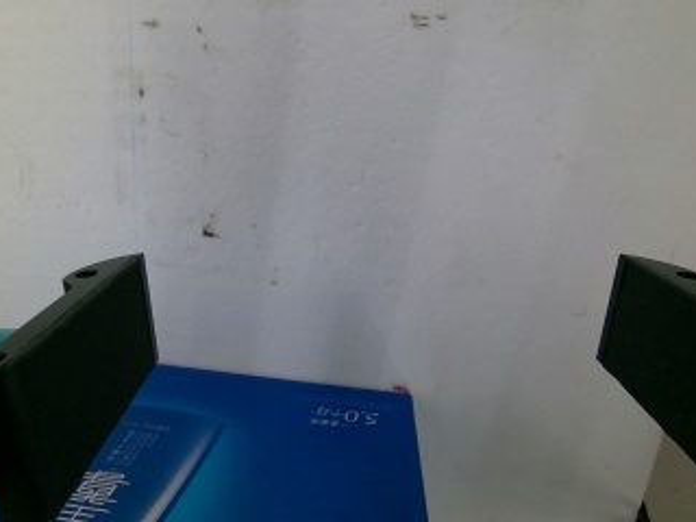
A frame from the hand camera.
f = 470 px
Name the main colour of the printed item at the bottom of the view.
Blue.
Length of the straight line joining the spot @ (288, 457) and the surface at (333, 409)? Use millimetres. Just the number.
44
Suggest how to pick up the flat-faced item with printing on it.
Grip it by opposite edges.
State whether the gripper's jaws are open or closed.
The gripper's jaws are open.
